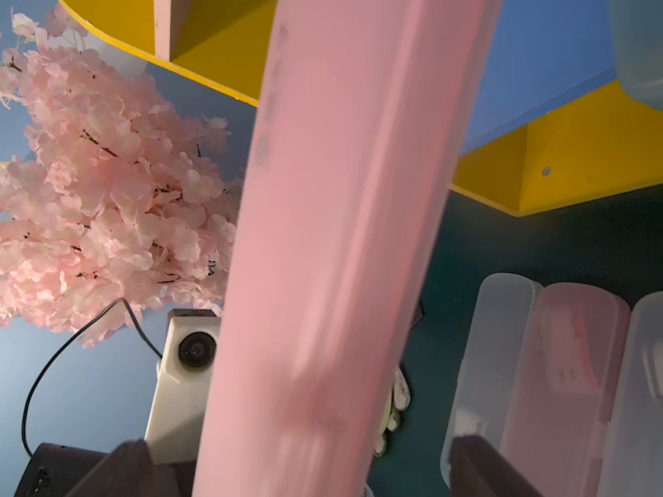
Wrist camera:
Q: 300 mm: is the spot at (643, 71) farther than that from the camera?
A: no
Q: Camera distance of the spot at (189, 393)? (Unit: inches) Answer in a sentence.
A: The estimated depth of the spot at (189, 393) from the camera is 8.3 in.
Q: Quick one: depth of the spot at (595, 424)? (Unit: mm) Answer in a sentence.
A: The spot at (595, 424) lies at roughly 334 mm from the camera.
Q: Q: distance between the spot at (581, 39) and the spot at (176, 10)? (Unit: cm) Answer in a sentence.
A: Measured in 3D, the distance from the spot at (581, 39) to the spot at (176, 10) is 28.2 cm.
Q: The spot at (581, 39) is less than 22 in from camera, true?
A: yes
